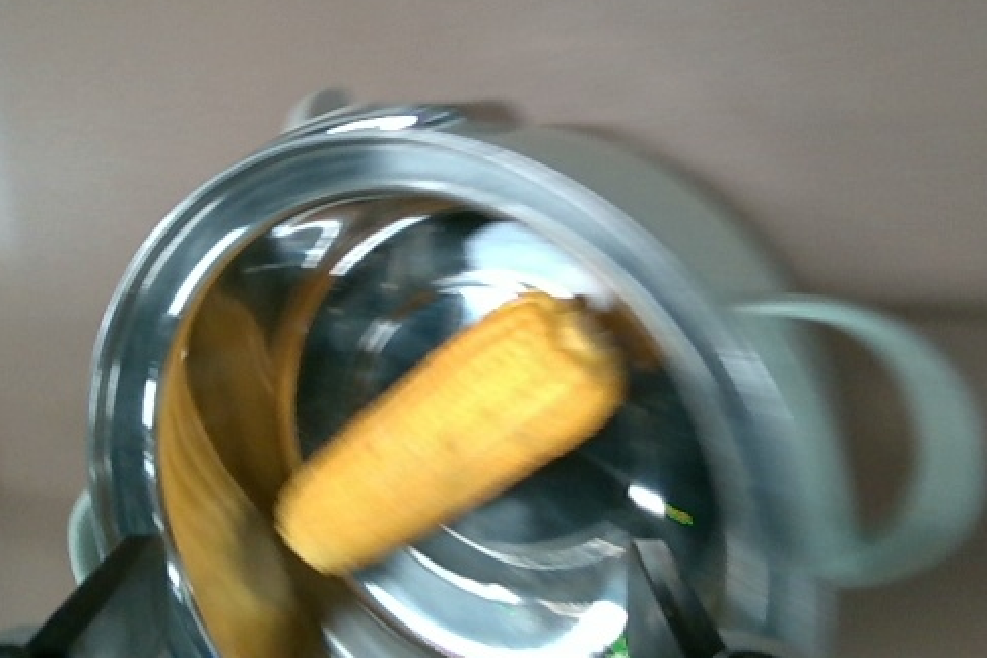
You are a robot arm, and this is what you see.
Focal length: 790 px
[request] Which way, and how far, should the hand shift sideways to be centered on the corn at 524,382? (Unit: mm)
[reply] 32 mm to the right.
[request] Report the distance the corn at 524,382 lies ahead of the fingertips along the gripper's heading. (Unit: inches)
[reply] 2.9 in.
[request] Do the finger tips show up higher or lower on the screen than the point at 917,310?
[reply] Lower.
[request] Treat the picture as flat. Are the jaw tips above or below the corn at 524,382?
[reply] Below.
